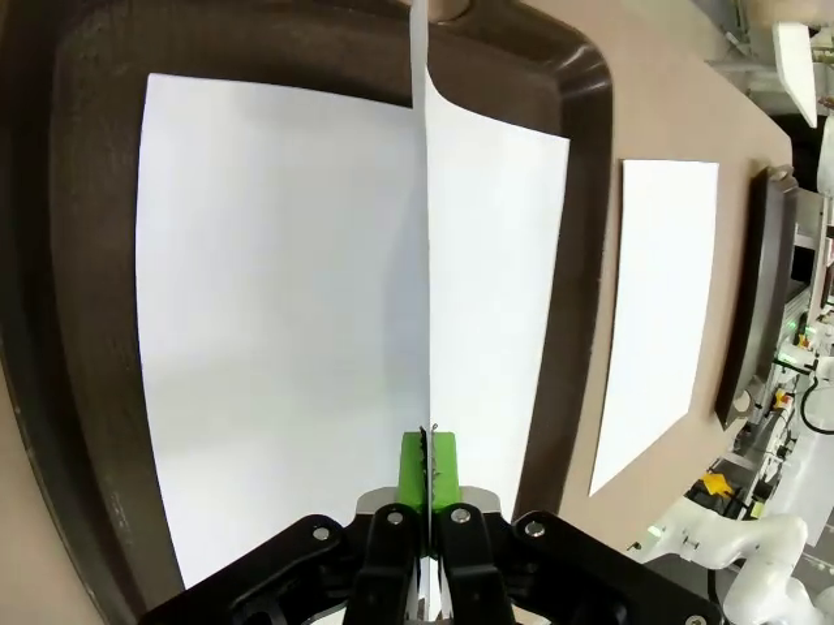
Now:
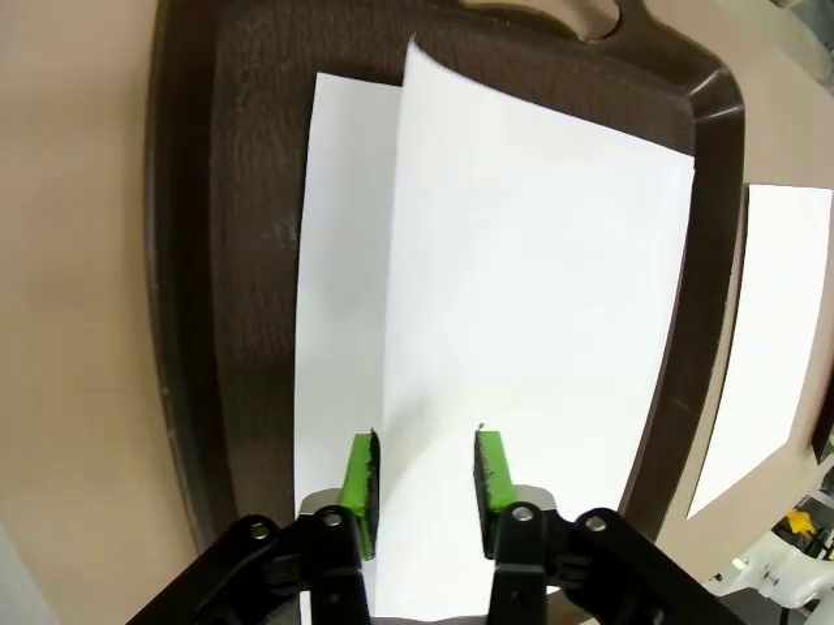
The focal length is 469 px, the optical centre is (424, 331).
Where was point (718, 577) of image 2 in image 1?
[637, 546]
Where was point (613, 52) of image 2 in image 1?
[465, 33]
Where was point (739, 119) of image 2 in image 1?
[607, 94]
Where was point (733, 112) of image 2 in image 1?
[600, 88]
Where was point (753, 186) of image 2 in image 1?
[627, 162]
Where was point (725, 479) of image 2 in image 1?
[624, 455]
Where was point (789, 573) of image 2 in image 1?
[708, 536]
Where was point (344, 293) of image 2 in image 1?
[185, 297]
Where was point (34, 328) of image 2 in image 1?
out of view
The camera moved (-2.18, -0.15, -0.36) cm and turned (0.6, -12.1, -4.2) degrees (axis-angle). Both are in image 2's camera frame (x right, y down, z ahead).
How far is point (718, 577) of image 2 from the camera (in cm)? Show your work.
In image 1: (637, 546)
Lens distortion: too large to triangulate
Depth ≈ 77.9 cm
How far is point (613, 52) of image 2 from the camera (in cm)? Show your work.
In image 1: (465, 33)
Lens distortion: too large to triangulate
Depth ≈ 18.9 cm
